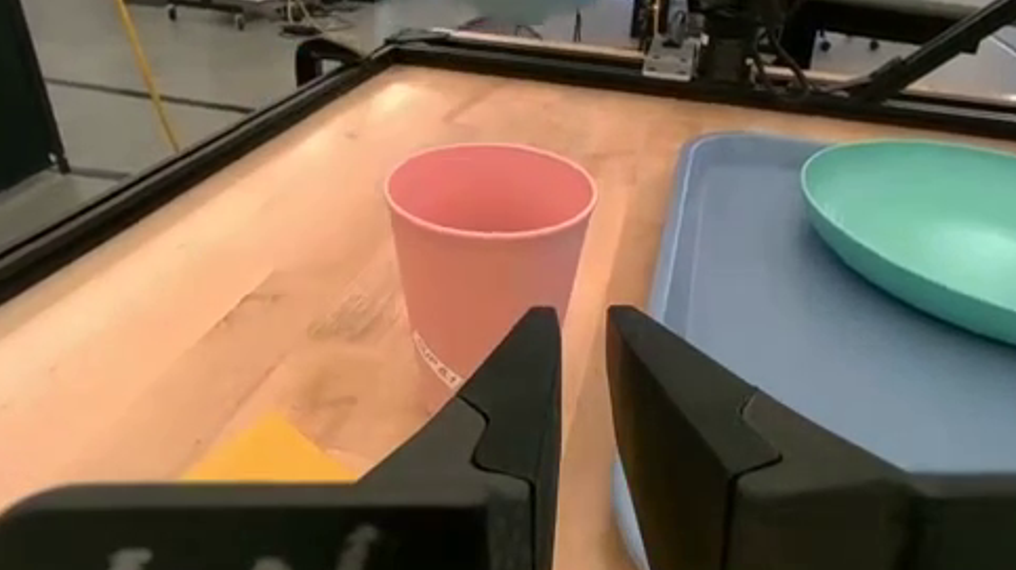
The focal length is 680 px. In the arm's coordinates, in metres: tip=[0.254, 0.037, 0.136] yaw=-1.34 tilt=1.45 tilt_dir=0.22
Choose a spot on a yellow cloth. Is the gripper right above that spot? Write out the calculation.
Yellow cloth: pixel (272, 453)
Going straight down, the gripper lands: below the picture
Error right in the picture: about -0.095 m
Error up in the picture: about 0.099 m
Picture right, in the arm's axes = (cos(yaw), sin(yaw)) = (cos(-1.34), sin(-1.34)) = (0.229, -0.973)
Picture up, in the arm's axes = (-sin(yaw), cos(yaw)) = (0.973, 0.229)
Move = error right * picture right + error up * picture up = -0.095 * (0.229, -0.973) + 0.099 * (0.973, 0.229) = (0.075, 0.115) m
Target = tip + move = (0.254, 0.037) + (0.075, 0.115) = (0.329, 0.152) m
Distance to move = sqrt(0.075^2 + 0.115^2) = 0.137 m
Lined up (within 0.02 m)? 0.137 >= 0.02, so no
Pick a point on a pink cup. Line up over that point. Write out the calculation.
Pink cup: pixel (489, 200)
Going straight down, the gripper lands: below the picture
Error right in the picture: about -0.019 m
Error up in the picture: about 0.179 m
Picture right, in the arm's axes = (cos(yaw), sin(yaw)) = (cos(-1.34), sin(-1.34)) = (0.229, -0.973)
Picture up, in the arm's axes = (-sin(yaw), cos(yaw)) = (0.973, 0.229)
Move = error right * picture right + error up * picture up = -0.019 * (0.229, -0.973) + 0.179 * (0.973, 0.229) = (0.170, 0.059) m
Target = tip + move = (0.254, 0.037) + (0.170, 0.059) = (0.424, 0.096) m
Distance to move = sqrt(0.170^2 + 0.059^2) = 0.180 m
Lined up to begin with (within 0.02 m)? 0.180 >= 0.02, so no
